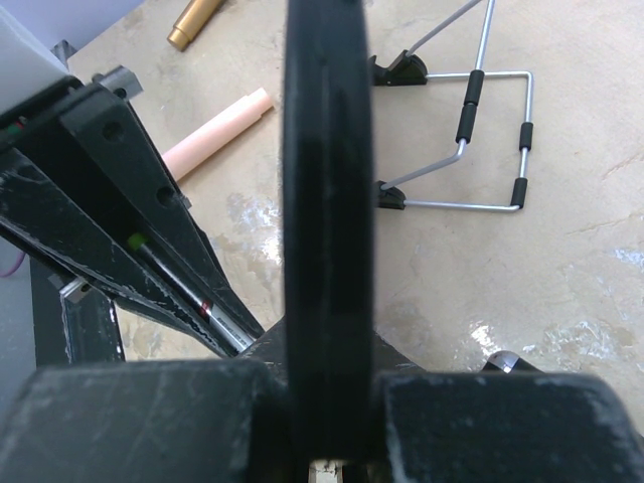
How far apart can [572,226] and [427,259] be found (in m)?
0.119

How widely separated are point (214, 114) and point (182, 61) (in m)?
0.142

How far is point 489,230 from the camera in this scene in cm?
34.1

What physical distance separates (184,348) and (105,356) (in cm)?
10.4

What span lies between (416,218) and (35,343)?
1.538 ft

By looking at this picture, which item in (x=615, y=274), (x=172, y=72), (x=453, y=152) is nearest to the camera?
(x=615, y=274)

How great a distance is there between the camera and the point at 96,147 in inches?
5.67

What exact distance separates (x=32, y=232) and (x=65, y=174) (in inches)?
0.95

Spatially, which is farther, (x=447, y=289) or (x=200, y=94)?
(x=200, y=94)

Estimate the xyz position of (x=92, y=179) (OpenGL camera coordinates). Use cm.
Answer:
(-9.2, 2.6, -15.1)

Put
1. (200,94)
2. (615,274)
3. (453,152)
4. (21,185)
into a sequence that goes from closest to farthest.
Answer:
(21,185)
(615,274)
(453,152)
(200,94)

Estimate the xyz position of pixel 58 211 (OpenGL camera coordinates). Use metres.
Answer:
(-0.099, 0.013, -0.143)

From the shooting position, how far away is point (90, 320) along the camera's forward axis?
460 millimetres

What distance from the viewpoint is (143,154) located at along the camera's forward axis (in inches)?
6.13

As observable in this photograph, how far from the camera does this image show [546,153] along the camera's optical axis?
34.8 centimetres

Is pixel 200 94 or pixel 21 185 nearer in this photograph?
pixel 21 185

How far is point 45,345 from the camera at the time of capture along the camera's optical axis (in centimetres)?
46.4

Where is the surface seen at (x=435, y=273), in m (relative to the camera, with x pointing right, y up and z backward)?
(0.091, -0.022, -0.344)

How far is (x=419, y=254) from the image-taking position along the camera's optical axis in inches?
14.01

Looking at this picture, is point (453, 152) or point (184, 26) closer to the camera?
point (453, 152)

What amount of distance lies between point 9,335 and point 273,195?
1.257ft

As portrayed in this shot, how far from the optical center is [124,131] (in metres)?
0.149

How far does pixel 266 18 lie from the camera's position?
1.831 feet
